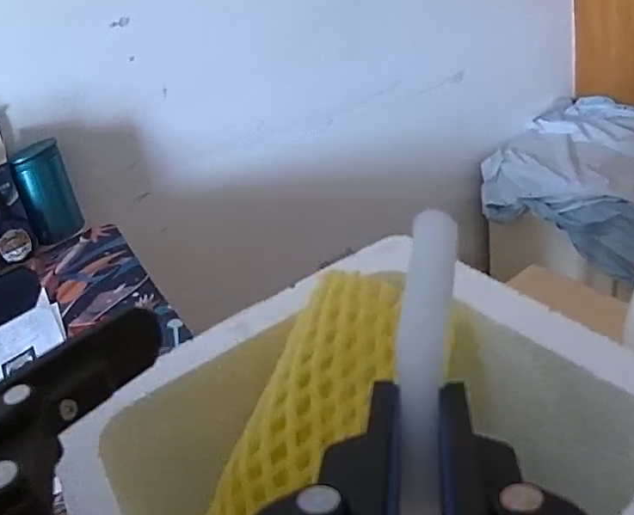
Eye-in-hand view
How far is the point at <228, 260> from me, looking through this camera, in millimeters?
1036
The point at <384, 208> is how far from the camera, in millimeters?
1215
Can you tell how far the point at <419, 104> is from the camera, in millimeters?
1163
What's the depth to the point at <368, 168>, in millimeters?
1150
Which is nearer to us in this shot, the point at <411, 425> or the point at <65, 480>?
point at <411, 425>
